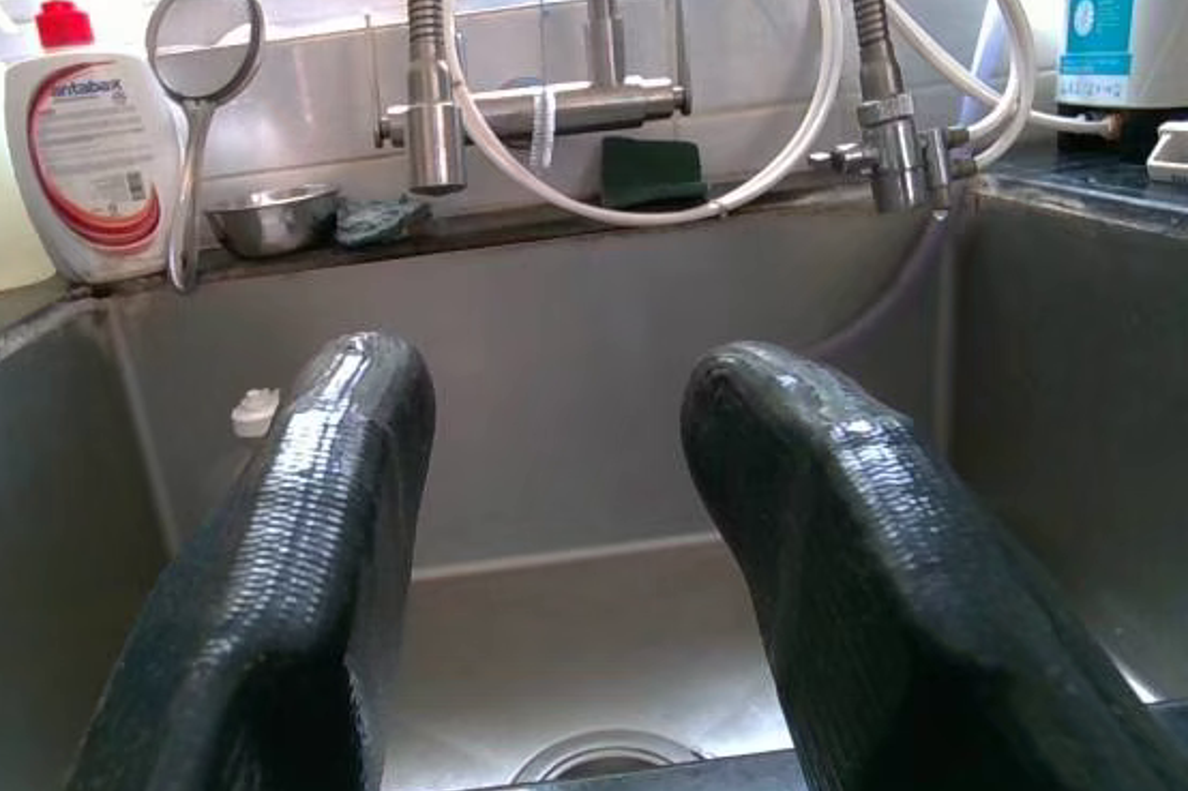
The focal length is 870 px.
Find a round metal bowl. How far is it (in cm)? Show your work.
Pixel: (266, 224)
Edge pixels: (217, 233), (334, 210)
Apparent size = sqrt((334 - 217)^2 + (233 - 210)^2) = 119 px
True size ≈ 7.0 cm
Distance = focal length * true size / apparent size = 870 * 7.0 / 119 = 51.2 cm
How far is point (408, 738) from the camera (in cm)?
44.9
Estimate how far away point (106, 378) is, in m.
0.500
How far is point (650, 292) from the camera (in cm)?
51.8
